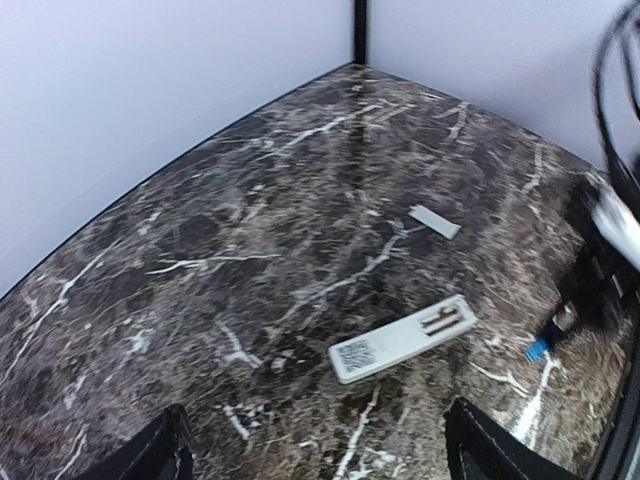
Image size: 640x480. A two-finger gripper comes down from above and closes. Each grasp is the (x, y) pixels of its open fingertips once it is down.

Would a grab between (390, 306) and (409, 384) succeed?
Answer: Yes

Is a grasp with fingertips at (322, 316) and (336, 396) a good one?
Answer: No

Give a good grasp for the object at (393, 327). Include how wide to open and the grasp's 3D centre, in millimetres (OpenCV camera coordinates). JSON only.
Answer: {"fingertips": [[392, 318], [418, 366]], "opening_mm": 58, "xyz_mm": [92, 99, 319]}

